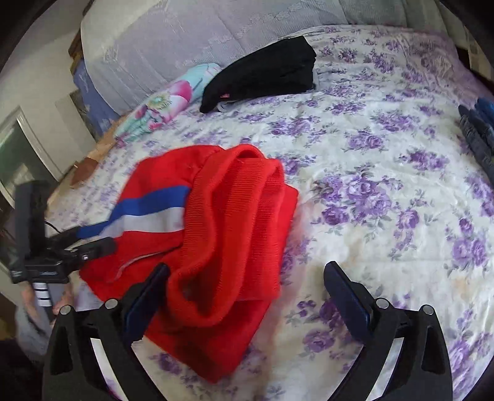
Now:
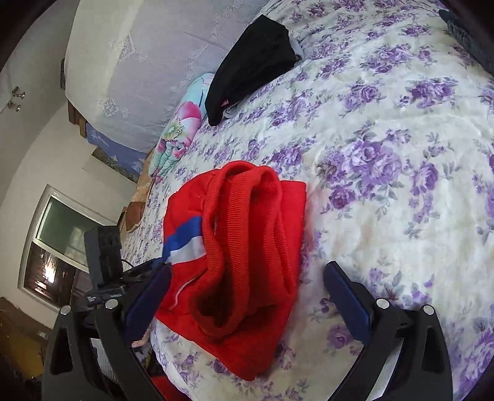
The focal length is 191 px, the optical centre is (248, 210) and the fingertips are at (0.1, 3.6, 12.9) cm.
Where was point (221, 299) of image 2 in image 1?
[201, 284]
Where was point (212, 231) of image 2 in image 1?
[211, 206]
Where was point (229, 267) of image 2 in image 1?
[221, 250]
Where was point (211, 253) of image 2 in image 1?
[199, 230]
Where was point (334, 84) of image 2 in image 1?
[342, 121]
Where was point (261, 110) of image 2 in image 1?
[261, 116]
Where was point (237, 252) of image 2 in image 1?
[239, 236]
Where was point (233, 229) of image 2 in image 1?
[238, 210]
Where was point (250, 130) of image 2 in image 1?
[244, 129]
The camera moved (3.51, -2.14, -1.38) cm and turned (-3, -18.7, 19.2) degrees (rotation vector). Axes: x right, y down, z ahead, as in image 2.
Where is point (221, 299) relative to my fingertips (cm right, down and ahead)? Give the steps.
Match in image 1: (201, 284)
Lens distortion: small
With the camera's turn undone = (201, 284) rotated by (3, 18.7, -19.2) degrees = (288, 273)
Shift in x = 288 - 221 = 67 px
Pixels from centre = 288 - 248 = 40 px
Depth = (focal length * move right - pixels from centre * move ahead) / shift = (191 * 3.51 - 40 * (-1.38)) / 67 = (670.41 - (-55.2)) / 67 = 725.61 / 67 = 10.8 cm
Right of the camera ≈ -1.7 cm
Down from the camera ≈ 5.5 cm
From the fingertips = (right, down, depth) - fingertips = (-1.7, 5.5, 10.8) - (0.1, 3.6, 12.9) = (-1.8, 1.9, -2.1) cm
Between the fingers? maybe
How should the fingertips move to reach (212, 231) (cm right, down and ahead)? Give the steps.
Match in image 1: (211, 206)
Lens distortion: small
With the camera's turn undone = (211, 206) rotated by (3, 18.7, -19.2) degrees = (272, 198)
Shift in x = 272 - 212 = 60 px
Pixels from centre = 272 - 248 = 24 px
Depth = (focal length * move right - pixels from centre * move ahead) / shift = (191 * 3.51 - 24 * (-1.38)) / 60 = (670.41 - (-33.12)) / 60 = 703.53 / 60 = 11.7 cm
Right of the camera = (x - centre x) * depth / focal length = (212 - 248) * 11.7 / 191 = -2.2 cm
Down from the camera = (y - centre y) * depth / focal length = (231 - 210) * 11.7 / 191 = 1.3 cm
From the fingertips = (right, down, depth) - fingertips = (-2.2, 1.3, 11.7) - (0.1, 3.6, 12.9) = (-2.3, -2.3, -1.2) cm
Between the fingers? no
